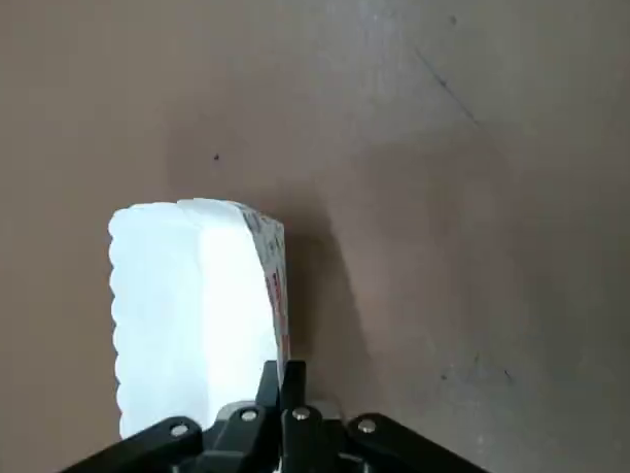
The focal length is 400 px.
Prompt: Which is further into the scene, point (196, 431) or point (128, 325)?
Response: Point (128, 325) is farther.

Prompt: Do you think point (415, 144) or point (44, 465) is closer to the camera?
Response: That would be point (415, 144).

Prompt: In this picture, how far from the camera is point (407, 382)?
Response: 19.5 centimetres from the camera.

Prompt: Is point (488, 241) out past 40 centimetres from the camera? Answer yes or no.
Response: No

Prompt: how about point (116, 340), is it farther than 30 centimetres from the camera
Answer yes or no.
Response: No

